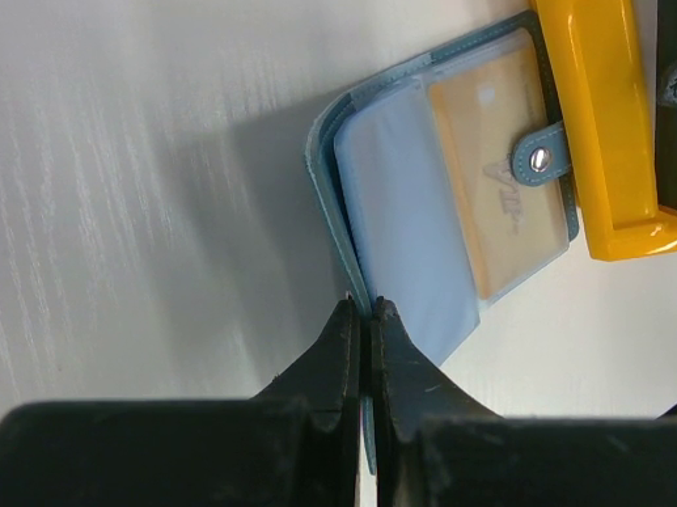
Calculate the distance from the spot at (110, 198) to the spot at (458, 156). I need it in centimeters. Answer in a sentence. Measured in 3D, the distance from the spot at (110, 198) to the spot at (458, 156) is 11.2 centimeters.
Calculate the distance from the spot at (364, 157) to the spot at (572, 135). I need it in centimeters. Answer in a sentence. Measured in 3D, the distance from the spot at (364, 157) to the spot at (572, 135) is 9.6 centimeters.
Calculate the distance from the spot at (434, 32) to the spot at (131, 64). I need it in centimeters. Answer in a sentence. Measured in 3D, the distance from the spot at (434, 32) to the spot at (131, 64) is 10.2 centimeters.
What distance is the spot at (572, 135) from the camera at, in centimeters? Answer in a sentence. The distance from the camera to the spot at (572, 135) is 18.8 centimeters.
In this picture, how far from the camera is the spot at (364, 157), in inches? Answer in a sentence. The estimated depth of the spot at (364, 157) from the camera is 5.5 inches.
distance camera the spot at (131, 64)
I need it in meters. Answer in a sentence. Seen from the camera, the spot at (131, 64) lies at a depth of 0.131 meters.
